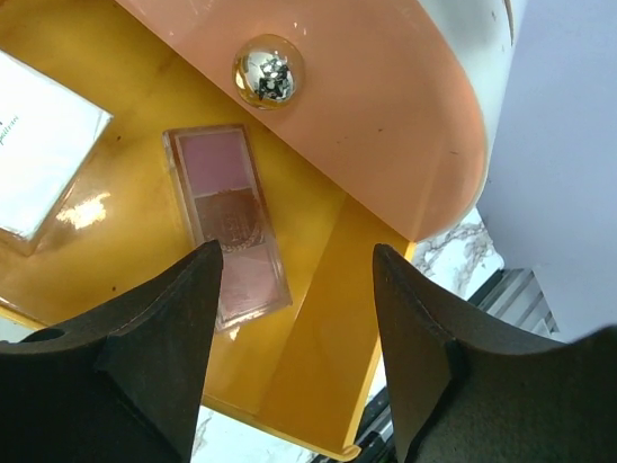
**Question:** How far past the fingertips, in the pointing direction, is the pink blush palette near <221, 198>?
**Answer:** 7 centimetres

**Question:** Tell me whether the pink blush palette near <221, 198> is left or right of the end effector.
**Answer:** Left

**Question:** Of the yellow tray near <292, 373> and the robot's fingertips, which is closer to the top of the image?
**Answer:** The robot's fingertips

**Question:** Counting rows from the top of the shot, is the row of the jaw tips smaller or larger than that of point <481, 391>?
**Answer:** Smaller

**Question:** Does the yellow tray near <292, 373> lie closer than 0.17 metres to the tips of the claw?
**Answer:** Yep

